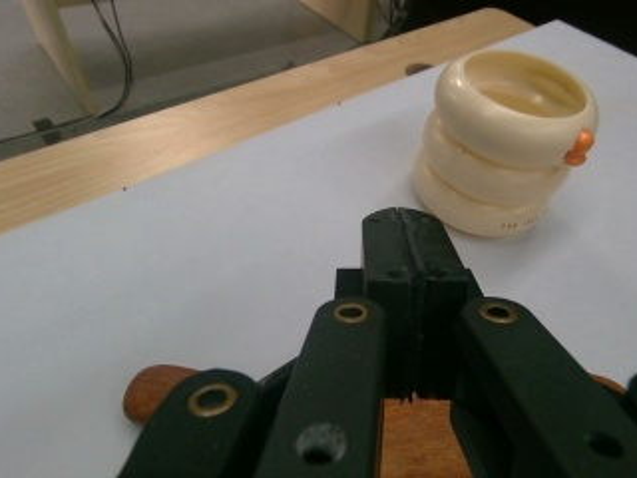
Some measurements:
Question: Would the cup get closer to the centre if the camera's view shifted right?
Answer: yes

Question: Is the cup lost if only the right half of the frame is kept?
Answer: no

